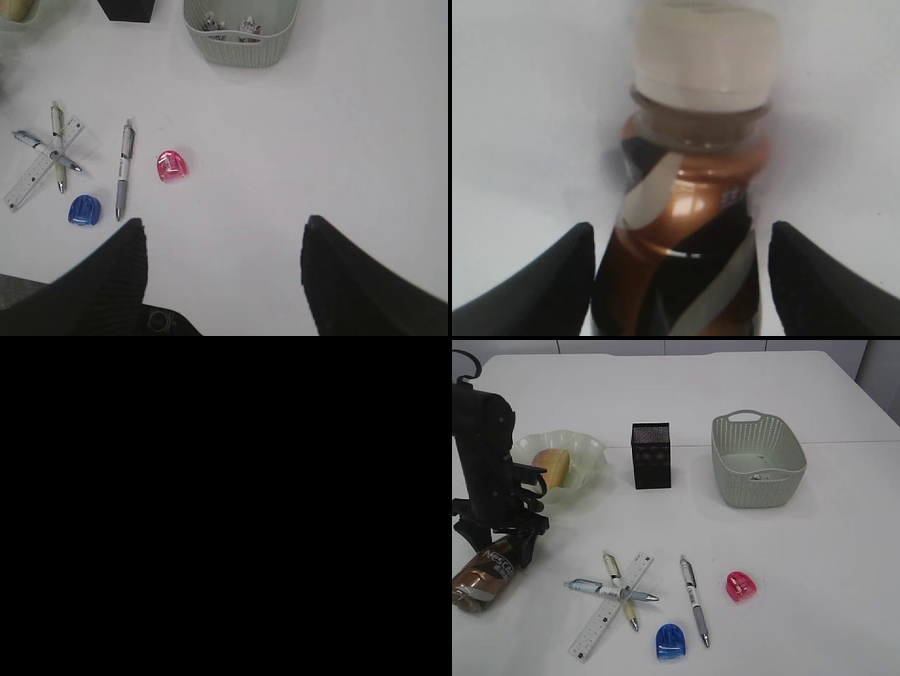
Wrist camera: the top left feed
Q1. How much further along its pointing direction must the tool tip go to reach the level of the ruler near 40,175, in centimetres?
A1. 34 cm

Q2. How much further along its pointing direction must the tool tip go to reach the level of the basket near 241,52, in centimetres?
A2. 39 cm

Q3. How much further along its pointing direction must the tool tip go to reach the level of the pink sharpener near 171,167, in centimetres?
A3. 32 cm

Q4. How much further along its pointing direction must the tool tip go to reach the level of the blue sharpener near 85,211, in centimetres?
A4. 29 cm

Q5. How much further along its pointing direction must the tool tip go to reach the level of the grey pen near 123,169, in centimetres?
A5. 33 cm

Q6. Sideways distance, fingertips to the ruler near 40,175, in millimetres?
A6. Left 249 mm

